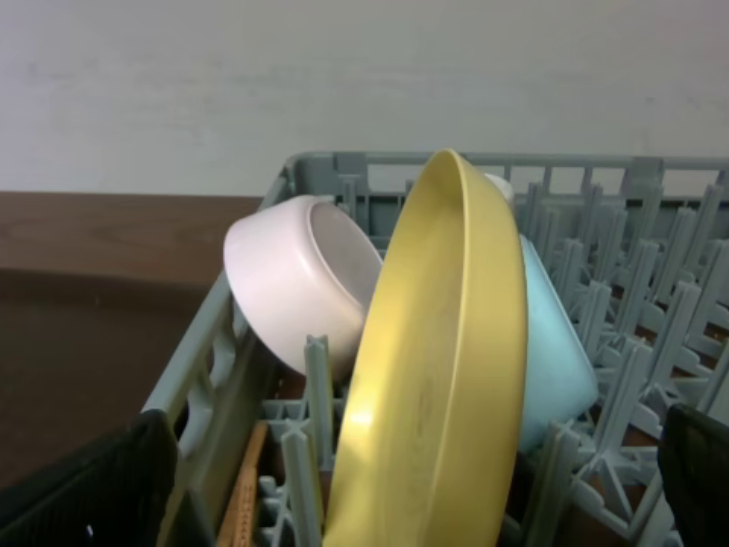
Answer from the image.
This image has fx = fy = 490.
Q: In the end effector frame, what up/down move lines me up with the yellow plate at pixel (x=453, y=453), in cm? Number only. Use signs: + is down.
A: 0.1
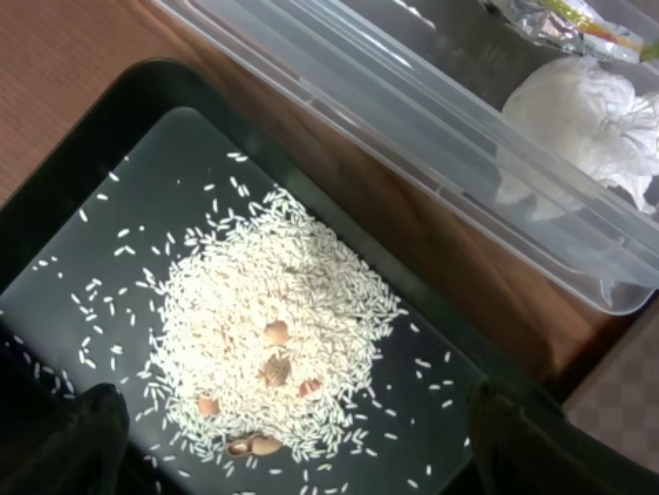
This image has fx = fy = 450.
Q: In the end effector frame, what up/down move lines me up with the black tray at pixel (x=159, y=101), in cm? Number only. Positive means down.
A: -3.9
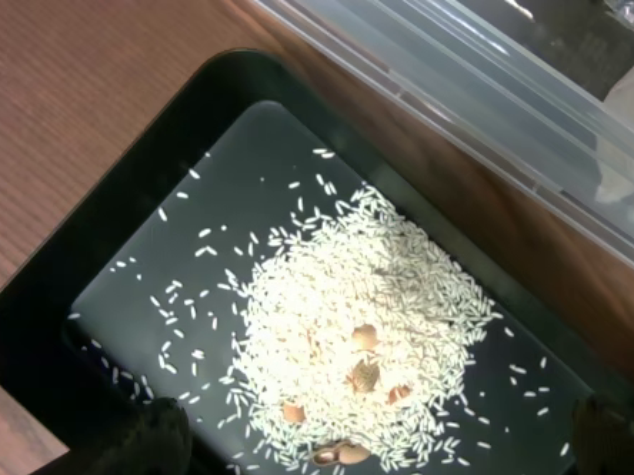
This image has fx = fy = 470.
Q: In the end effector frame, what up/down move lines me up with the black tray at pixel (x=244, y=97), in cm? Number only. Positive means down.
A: -4.2
